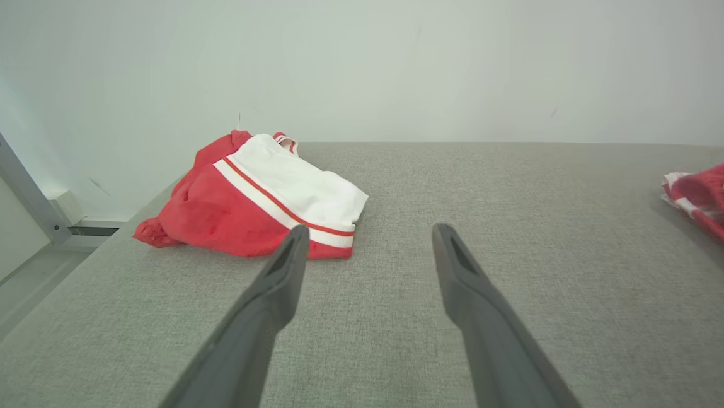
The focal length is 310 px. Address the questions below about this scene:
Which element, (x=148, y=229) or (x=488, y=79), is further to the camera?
(x=488, y=79)

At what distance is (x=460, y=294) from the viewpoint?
8.3cm

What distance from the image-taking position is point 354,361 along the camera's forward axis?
178 mm

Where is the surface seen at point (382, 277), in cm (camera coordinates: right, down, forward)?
(1.5, 5.5, 22.5)

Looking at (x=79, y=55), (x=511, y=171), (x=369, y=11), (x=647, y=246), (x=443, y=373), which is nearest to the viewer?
(x=443, y=373)

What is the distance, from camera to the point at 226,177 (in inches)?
10.27

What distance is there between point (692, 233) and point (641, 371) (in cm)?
15.9

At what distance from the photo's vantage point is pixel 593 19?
499mm

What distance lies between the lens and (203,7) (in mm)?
550

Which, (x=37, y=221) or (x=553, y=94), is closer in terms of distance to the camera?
(x=553, y=94)

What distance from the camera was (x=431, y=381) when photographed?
0.17 meters

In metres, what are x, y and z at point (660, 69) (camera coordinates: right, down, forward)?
(0.529, -0.240, 0.521)

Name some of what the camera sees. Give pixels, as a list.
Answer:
- metal post (14,174)

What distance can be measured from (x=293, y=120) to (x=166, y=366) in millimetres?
526

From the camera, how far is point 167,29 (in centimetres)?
57.3

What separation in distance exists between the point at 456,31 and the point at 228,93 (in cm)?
44.0

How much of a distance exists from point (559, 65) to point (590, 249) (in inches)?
17.67

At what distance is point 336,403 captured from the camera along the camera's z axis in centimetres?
16.1
